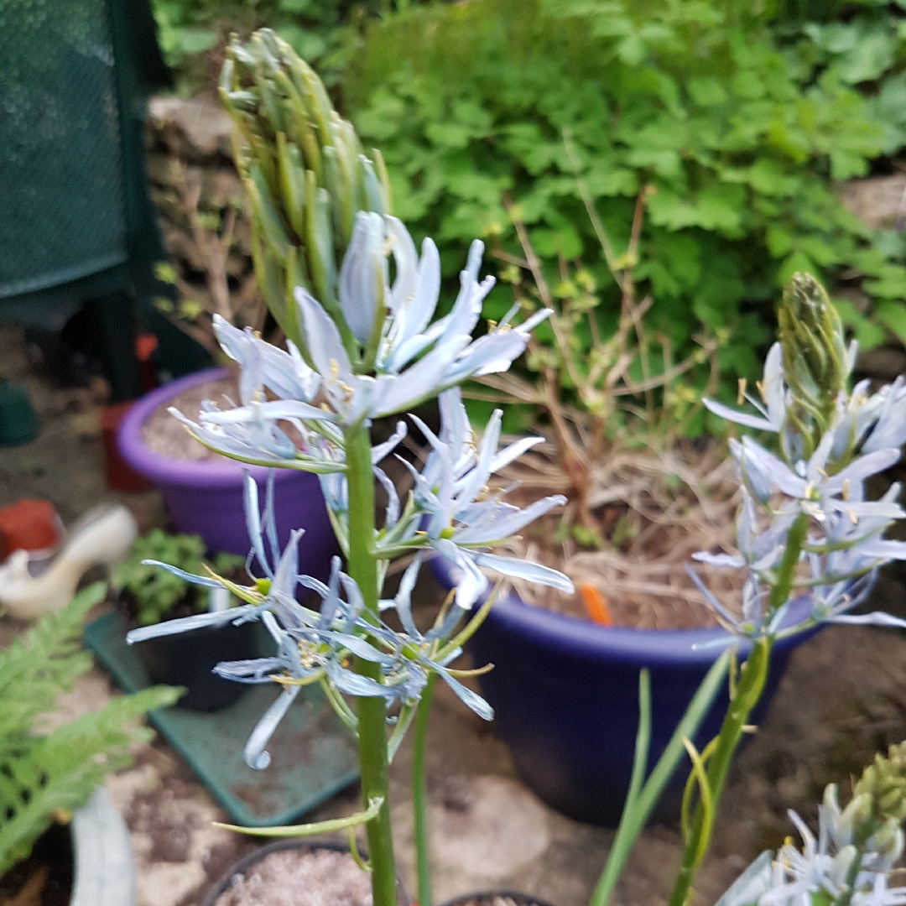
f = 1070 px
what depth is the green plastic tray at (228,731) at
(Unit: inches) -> ~37 in
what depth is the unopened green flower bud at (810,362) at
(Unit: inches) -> ~19 in
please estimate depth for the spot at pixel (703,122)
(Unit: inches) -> ~36 in
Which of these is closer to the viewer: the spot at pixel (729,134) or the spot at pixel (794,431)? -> the spot at pixel (794,431)
